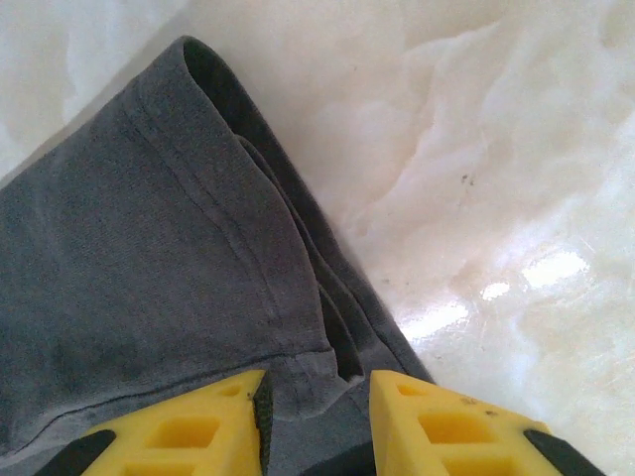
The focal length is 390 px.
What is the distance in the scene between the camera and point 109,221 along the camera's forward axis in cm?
11.9

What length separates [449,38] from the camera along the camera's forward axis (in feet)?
0.326

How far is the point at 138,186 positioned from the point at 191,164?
0.020 metres

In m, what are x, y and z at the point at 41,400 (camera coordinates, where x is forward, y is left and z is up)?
(0.147, 0.105, -0.060)

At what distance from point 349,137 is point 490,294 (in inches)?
2.55

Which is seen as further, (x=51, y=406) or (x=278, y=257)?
(x=51, y=406)

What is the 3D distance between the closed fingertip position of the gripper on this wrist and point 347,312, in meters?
0.036

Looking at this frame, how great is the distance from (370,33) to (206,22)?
0.045 metres

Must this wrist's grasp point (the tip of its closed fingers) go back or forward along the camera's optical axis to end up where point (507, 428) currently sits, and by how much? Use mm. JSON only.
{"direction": "back", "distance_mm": 29}

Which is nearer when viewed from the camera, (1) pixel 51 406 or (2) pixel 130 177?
(2) pixel 130 177

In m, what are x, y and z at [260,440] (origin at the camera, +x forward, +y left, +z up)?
(0.082, 0.012, -0.042)

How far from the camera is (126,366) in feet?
0.461

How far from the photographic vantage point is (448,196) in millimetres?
113

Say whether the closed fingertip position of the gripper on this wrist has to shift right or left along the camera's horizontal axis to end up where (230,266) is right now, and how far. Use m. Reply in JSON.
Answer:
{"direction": "left", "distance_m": 0.027}

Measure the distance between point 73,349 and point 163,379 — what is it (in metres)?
0.037

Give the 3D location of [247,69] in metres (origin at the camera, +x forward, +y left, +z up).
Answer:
(0.110, 0.020, 0.049)

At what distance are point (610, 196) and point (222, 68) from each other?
0.113m

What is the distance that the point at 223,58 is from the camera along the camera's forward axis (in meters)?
0.110

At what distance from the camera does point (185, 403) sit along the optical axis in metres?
0.073

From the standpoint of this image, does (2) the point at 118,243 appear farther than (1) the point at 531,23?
Yes

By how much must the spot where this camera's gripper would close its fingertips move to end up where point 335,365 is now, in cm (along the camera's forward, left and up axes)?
(2.7, -0.5, -0.3)

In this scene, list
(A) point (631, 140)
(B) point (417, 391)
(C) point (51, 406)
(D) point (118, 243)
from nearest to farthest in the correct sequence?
(B) point (417, 391) < (A) point (631, 140) < (D) point (118, 243) < (C) point (51, 406)

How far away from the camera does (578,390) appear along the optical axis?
0.127 meters

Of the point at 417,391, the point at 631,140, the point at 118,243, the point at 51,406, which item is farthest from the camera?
the point at 51,406

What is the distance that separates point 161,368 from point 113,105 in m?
0.088

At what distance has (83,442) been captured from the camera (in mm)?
61

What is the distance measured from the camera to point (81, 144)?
0.370 ft
